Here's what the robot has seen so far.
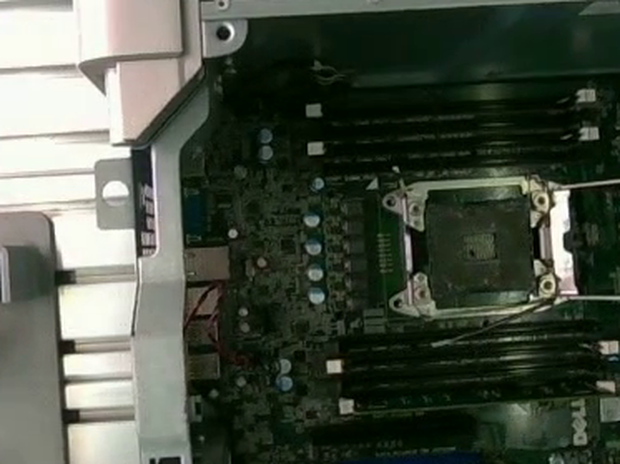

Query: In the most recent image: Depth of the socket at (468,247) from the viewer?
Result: 368 mm.
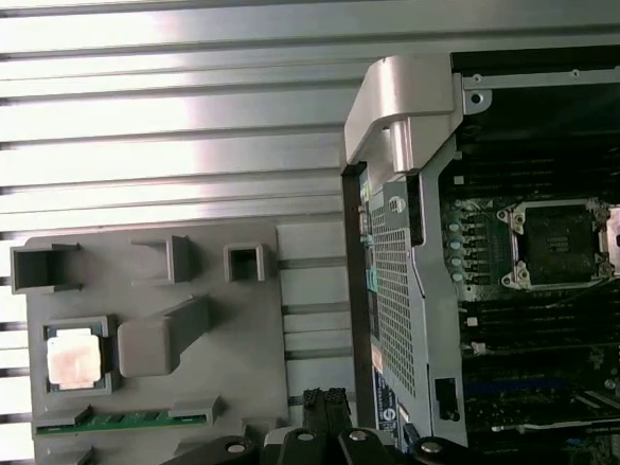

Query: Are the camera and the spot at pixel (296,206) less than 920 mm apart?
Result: Yep.
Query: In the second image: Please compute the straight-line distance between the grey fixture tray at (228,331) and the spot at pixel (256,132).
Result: 177 mm.
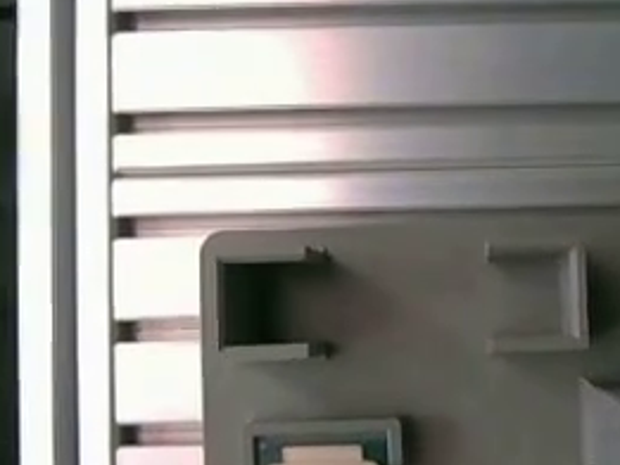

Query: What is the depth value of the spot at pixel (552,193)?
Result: 352 mm.
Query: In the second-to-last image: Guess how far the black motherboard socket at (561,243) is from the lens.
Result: 358 mm.
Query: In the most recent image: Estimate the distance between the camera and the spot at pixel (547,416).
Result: 340 mm.
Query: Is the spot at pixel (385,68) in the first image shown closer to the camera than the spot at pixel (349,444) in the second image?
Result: Nope.
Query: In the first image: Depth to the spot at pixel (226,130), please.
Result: 360 mm.
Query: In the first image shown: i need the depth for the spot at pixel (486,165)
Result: 370 mm.
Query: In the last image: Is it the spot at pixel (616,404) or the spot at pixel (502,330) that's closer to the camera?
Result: The spot at pixel (616,404).
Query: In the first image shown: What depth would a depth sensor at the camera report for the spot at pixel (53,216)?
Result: 369 mm.
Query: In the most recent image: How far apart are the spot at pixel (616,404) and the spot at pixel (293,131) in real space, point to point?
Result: 167 mm.
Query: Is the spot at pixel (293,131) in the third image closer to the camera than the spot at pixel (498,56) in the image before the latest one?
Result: Nope.
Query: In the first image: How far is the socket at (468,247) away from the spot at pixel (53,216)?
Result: 233 mm.
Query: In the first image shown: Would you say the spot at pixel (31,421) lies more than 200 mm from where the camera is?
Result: Yep.
